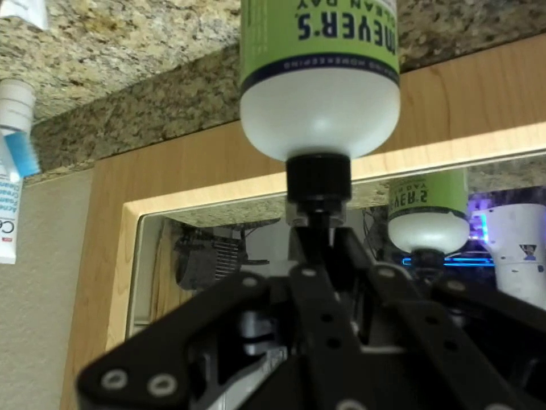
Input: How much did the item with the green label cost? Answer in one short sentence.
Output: The photo can't tell me what it cost.
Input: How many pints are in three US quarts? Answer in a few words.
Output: Six pints
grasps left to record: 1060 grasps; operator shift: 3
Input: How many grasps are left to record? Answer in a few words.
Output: 1060 grasps
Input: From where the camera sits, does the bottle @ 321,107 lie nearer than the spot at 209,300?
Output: no
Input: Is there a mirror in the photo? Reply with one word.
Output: Yes
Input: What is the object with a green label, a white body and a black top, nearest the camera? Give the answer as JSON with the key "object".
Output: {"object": "bottle"}
